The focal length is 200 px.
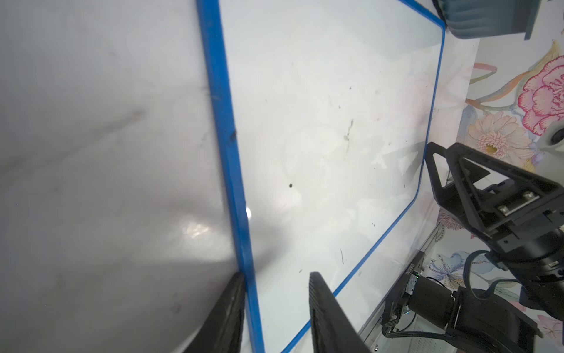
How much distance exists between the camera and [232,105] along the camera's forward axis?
0.073m

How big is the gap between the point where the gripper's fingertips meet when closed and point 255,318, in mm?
31

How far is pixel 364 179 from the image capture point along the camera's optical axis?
16.3 cm

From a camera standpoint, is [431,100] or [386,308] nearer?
[431,100]

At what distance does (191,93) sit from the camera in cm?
6.3

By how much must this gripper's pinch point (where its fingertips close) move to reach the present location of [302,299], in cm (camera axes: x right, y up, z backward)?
(1.6, -3.3, -4.3)

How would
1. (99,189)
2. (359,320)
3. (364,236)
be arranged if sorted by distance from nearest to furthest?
(99,189)
(364,236)
(359,320)

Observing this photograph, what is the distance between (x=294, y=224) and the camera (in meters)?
0.114

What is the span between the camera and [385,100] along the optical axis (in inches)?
6.26

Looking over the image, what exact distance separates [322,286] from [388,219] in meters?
0.188

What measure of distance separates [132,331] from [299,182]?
0.286ft

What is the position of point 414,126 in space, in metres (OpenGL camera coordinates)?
(0.154, 0.049, -0.225)

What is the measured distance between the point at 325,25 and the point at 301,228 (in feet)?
0.336

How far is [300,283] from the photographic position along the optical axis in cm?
13.2

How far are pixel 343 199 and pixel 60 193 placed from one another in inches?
5.60

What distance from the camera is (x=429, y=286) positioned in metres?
0.344

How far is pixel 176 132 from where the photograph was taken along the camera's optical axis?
6.3 cm

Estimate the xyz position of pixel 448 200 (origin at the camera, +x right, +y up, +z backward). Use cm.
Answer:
(22.0, -3.4, -25.5)

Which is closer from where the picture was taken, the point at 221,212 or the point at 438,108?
the point at 221,212

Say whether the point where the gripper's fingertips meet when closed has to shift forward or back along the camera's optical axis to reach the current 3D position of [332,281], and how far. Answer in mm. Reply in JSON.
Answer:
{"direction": "forward", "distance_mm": 71}

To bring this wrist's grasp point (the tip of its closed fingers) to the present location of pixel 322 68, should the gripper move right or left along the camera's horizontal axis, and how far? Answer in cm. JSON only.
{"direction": "right", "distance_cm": 2.2}

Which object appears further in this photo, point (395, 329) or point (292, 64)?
point (395, 329)

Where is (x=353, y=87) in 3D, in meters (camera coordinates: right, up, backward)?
(0.047, 0.051, -0.125)

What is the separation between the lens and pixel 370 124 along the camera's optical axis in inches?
5.92

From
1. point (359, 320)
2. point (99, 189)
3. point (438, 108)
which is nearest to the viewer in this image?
point (99, 189)

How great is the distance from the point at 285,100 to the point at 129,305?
92 mm
